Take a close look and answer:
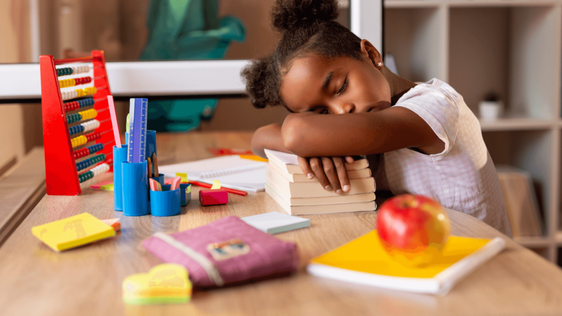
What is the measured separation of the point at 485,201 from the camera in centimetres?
84

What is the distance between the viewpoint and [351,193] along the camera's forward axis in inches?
27.2

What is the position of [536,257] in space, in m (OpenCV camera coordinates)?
(0.27, 0.11, 0.48)

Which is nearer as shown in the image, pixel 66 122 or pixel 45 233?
pixel 45 233

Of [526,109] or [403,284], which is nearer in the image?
[403,284]

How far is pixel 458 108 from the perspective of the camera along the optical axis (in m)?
0.79

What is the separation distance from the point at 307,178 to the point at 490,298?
0.34 metres

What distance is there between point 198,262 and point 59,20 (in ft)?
4.20

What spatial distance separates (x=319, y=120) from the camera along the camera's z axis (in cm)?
70

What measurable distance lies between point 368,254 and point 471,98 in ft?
6.22

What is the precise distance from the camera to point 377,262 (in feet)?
1.54

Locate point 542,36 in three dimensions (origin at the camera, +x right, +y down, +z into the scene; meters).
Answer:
(1.07, -0.50, 1.85)

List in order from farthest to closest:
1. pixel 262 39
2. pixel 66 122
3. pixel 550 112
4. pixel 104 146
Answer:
1. pixel 550 112
2. pixel 262 39
3. pixel 104 146
4. pixel 66 122

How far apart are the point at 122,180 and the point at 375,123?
392mm

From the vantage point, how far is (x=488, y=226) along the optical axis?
60 cm

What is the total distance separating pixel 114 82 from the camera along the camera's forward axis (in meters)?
1.23

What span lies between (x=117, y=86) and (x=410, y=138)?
0.85m

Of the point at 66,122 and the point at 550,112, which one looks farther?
the point at 550,112

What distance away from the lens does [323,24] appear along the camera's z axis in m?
0.90

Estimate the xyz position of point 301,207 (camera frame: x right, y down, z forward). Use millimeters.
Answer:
(31, 75, 684)

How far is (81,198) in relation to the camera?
826 mm

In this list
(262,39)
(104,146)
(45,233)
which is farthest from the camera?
(262,39)

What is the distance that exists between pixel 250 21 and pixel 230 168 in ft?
2.12
